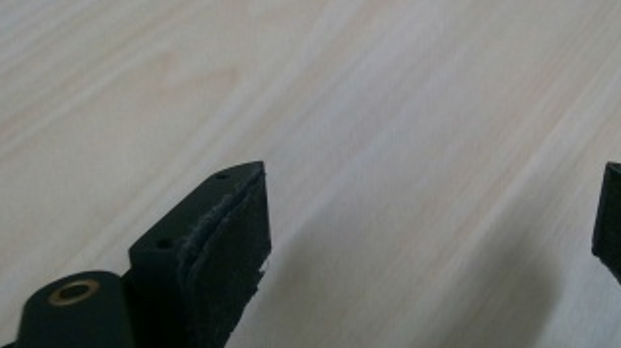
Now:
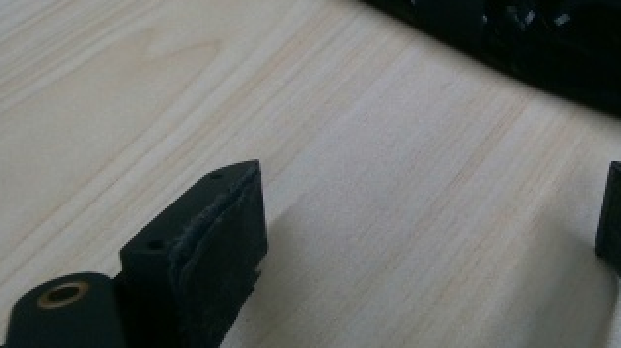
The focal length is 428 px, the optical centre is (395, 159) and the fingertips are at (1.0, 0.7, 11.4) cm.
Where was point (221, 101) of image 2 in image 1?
[239, 135]
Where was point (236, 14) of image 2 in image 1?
[252, 40]
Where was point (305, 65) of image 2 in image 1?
[321, 100]
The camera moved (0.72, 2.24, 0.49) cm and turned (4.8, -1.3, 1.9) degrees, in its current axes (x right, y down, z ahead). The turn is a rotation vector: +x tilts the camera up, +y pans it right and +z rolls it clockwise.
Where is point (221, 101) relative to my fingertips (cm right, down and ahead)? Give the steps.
Match in image 1: (239, 135)
Lens distortion: small
Corrected for the turn = (239, 135) rotated by (-4.8, 1.3, -1.9) degrees = (250, 176)
Disparity in y = 176 - 101 = 75 px
Pixels from centre = 176 - 159 = 17 px
Depth = (focal length · move down - pixels from centre · move ahead) / disparity = (428 · 2.24 - 17 · 0.49) / 75 = (958.72 - 8.33) / 75 = 950.39 / 75 = 12.7 cm
Right of the camera = (x - centre x) · depth / focal length = (221 - 395) · 12.7 / 428 = -5.2 cm
Down from the camera = (y - centre y) · depth / focal length = (101 - 159) · 12.7 / 428 = -1.7 cm
From the fingertips = (right, down, depth) - fingertips = (-5.2, -1.7, 12.7) - (1.0, 0.7, 11.4) = (-6.2, -2.4, 1.3) cm
Is that point where the fingertips would close? no
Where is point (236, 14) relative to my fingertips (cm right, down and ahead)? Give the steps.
Match in image 1: (252, 40)
Lens distortion: small
Corrected for the turn = (252, 40) rotated by (-4.8, 1.3, -1.9) degrees = (262, 83)
Disparity in y = 83 - 14 = 69 px
Pixels from centre = 83 - 159 = -76 px
Depth = (focal length · move down - pixels from centre · move ahead) / disparity = (428 · 2.24 - (-76) · 0.49) / 69 = (958.72 - (-37.24)) / 69 = 995.96 / 69 = 14.4 cm
Right of the camera = (x - centre x) · depth / focal length = (236 - 395) · 14.4 / 428 = -5.3 cm
Down from the camera = (y - centre y) · depth / focal length = (14 - 159) · 14.4 / 428 = -4.9 cm
From the fingertips = (right, down, depth) - fingertips = (-5.3, -4.9, 14.4) - (1.0, 0.7, 11.4) = (-6.3, -5.6, 3.0) cm
Is that point where the fingertips would close? no
